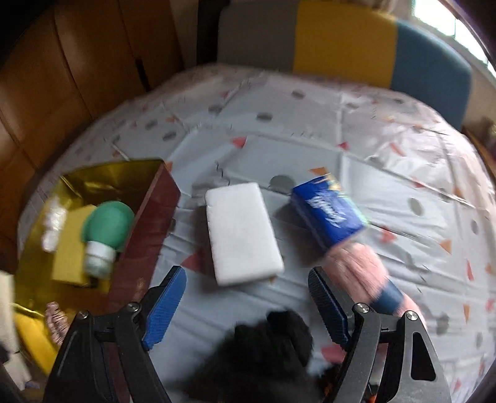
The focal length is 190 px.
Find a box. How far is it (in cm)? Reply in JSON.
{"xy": [148, 223], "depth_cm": 15.7}
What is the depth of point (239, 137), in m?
0.277
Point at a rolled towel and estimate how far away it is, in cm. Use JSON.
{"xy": [359, 273], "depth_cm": 12.5}
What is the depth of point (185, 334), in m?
0.138
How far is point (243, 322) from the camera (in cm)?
14.4
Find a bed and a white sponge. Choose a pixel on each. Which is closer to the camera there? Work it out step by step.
Bed: at (387, 148), depth ~ 25.3 cm
White sponge: at (242, 237), depth ~ 16.4 cm
Compare the depths: 16.4 < 25.3
Answer: white sponge
